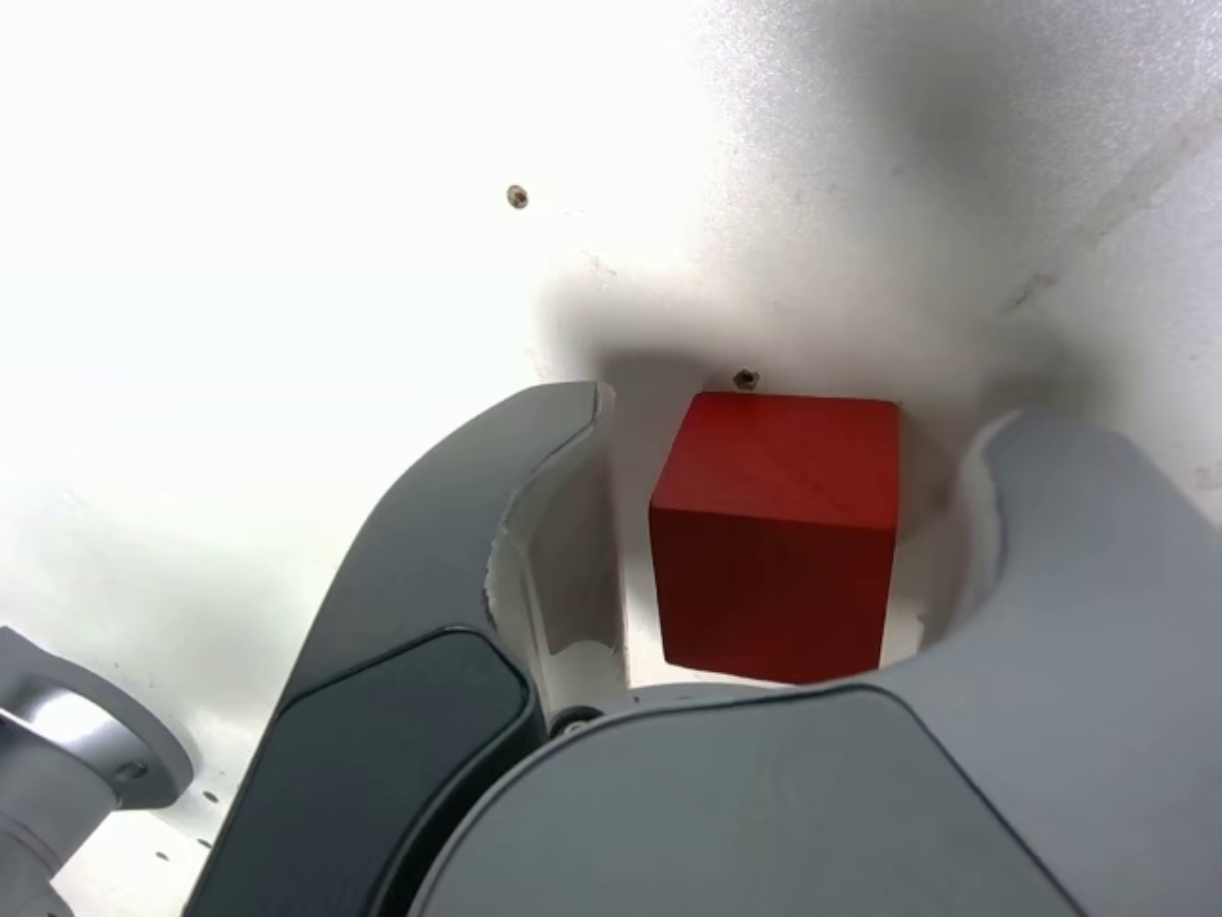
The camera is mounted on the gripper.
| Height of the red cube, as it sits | 4.3 centimetres |
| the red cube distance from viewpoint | 12.1 centimetres |
